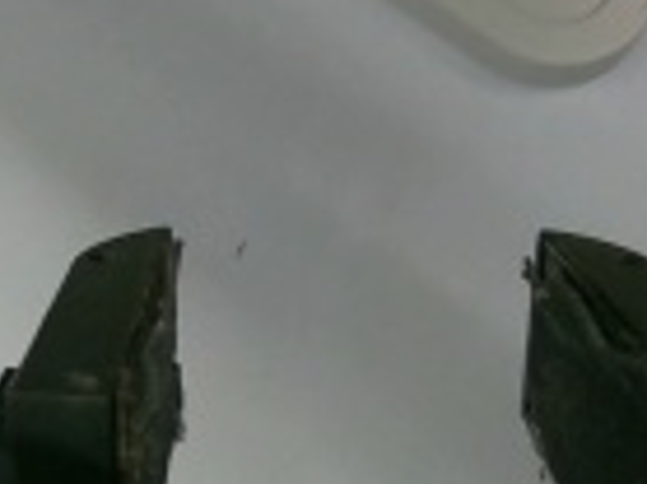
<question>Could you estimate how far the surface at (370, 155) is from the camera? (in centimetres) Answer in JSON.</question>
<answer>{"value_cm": 21.5}</answer>
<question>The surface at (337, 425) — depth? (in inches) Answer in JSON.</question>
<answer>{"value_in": 8.0}</answer>
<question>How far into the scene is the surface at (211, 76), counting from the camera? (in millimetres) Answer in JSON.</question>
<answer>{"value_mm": 217}</answer>
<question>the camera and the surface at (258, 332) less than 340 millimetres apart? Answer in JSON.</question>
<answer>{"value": true}</answer>
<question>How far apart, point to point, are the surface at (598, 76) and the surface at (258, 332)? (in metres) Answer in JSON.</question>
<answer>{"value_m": 0.092}</answer>
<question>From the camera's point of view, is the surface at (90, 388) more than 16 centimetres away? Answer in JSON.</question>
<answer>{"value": false}</answer>
